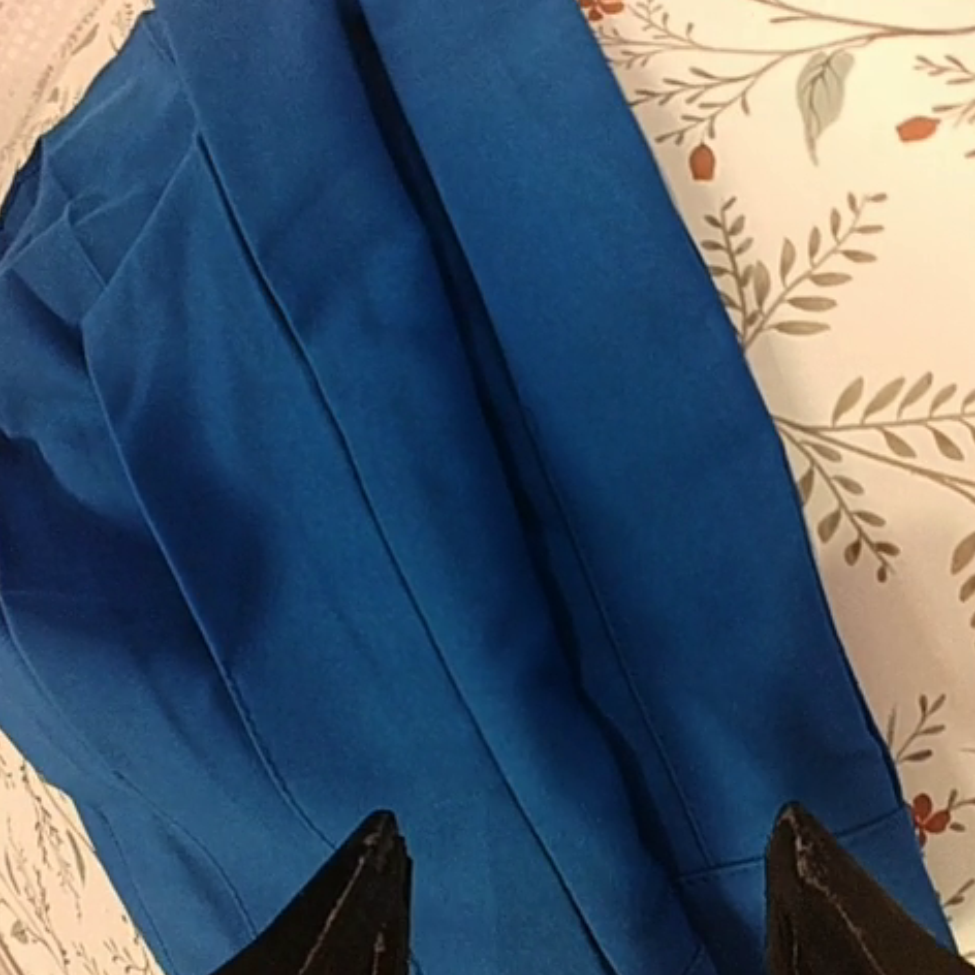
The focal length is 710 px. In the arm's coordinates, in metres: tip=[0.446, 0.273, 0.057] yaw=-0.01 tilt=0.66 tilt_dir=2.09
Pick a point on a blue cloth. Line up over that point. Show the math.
Blue cloth: pixel (387, 507)
Where the gripper would land: (657, 767)
Gap right in the picture ~ -0.053 m
Gap up in the picture ~ 0.053 m
Picture right, in the arm's axes = (cos(yaw), sin(yaw)) = (cos(-0.01), sin(-0.01)) = (1.000, -0.010)
Picture up, in the arm's axes = (-sin(yaw), cos(yaw)) = (0.010, 1.000)
Move = gap right * picture right + gap up * picture up = -0.053 * (1.000, -0.010) + 0.053 * (0.010, 1.000) = (-0.052, 0.054) m
New position = tip + move = (0.446, 0.273) + (-0.052, 0.054) = (0.394, 0.327) m
Length of the move = sqrt((-0.052)**2 + 0.054**2) = 0.075 m
Lined up before moving (within 0.02 m)? 0.075 >= 0.02, so no
